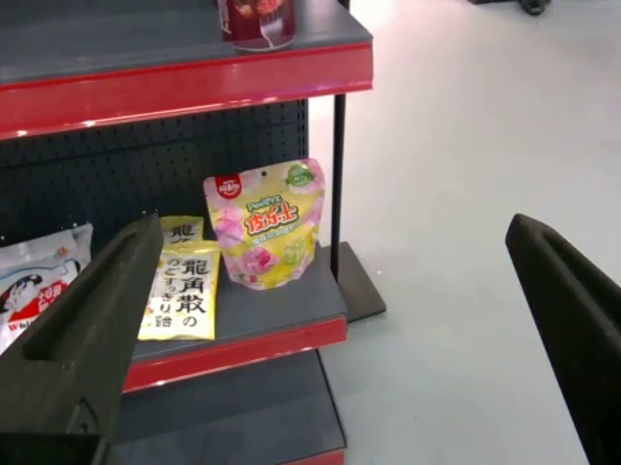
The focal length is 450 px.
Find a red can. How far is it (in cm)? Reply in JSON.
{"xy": [258, 21], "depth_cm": 35.8}
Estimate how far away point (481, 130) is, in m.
1.984
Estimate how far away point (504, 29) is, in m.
2.669
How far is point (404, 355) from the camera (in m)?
1.250
